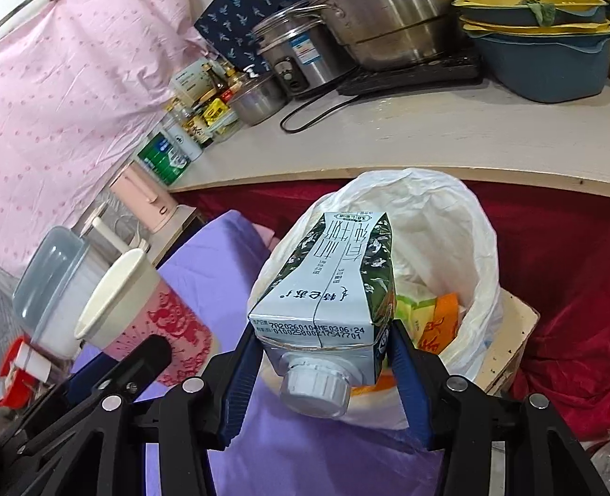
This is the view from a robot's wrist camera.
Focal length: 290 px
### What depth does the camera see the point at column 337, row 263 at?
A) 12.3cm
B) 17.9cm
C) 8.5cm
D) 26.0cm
A)

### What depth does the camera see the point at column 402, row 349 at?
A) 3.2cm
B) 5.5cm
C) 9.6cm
C)

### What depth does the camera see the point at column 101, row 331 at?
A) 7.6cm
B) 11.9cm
B)

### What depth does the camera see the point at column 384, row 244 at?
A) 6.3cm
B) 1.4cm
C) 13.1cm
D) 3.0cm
C)

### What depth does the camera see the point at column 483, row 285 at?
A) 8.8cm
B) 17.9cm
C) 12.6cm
B)

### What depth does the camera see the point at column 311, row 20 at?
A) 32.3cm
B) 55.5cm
B)

